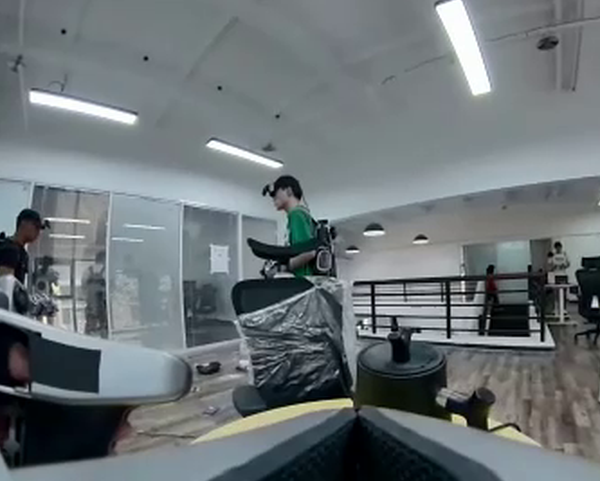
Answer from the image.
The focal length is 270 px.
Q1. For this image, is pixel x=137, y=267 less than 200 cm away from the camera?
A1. no

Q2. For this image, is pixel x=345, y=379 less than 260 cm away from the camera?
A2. yes

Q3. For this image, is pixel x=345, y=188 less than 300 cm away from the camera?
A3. no

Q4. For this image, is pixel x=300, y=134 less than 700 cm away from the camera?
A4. yes

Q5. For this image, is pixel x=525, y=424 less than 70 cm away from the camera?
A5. no

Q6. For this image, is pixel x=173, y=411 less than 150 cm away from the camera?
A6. no

